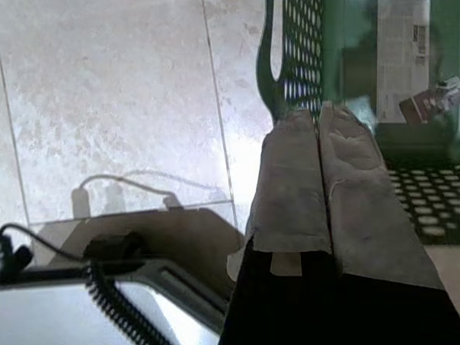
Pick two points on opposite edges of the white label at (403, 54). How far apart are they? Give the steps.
True span ≈ 6.8 cm
Opposite edges: (377, 54), (429, 54)
Apparent span = 429 − 377 = 52 px
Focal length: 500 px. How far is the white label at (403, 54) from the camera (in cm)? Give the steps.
Distance = focal length × true span / apparent span = 500 × 6.8 / 52 = 65.4 cm
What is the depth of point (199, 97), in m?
0.720
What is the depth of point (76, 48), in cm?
74.1
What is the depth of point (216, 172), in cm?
73.0
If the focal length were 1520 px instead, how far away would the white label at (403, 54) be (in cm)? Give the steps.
Distance = focal length × true span / apparent span = 1520 × 6.8 / 52 = 198.8 cm
